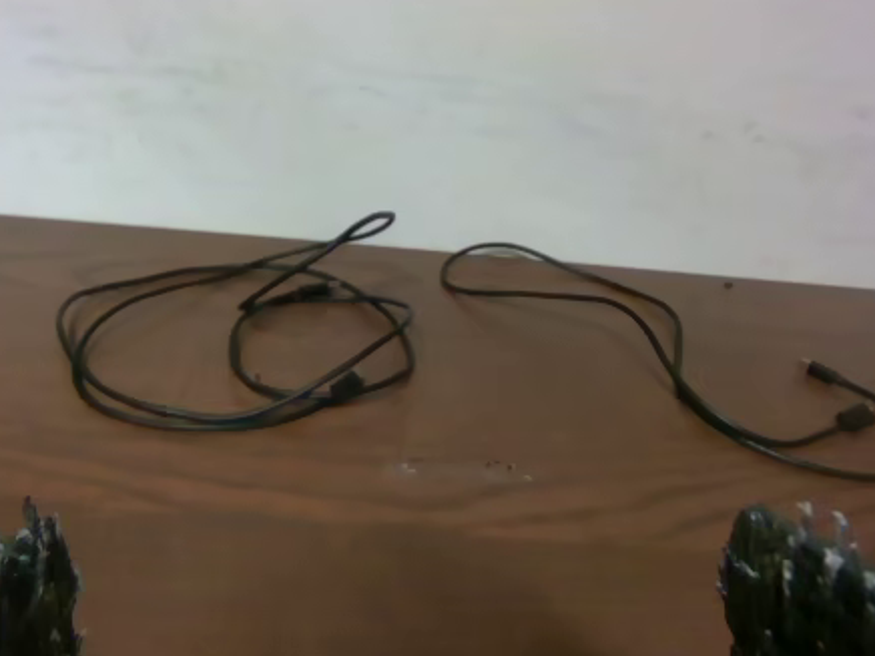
How far left or right should I steer the arm to line up with the small black plug at pixel (x=857, y=416)? Tell me briefly.
11.6 inches right, approximately.
How far does the TCP still need to travel forward to reach the level of the small black plug at pixel (x=857, y=416)? Tell me briefly.
11.0 inches in the pointing direction.
